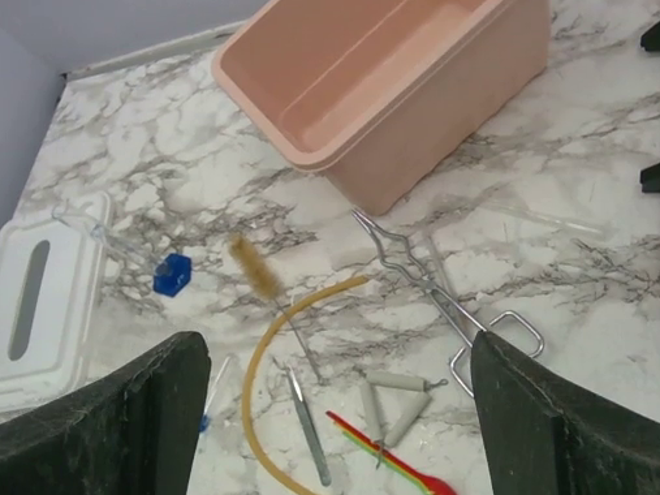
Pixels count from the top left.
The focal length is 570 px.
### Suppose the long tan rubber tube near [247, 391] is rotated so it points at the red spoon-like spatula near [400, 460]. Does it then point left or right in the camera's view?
right

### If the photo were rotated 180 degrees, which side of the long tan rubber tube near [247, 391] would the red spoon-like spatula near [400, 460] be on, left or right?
left

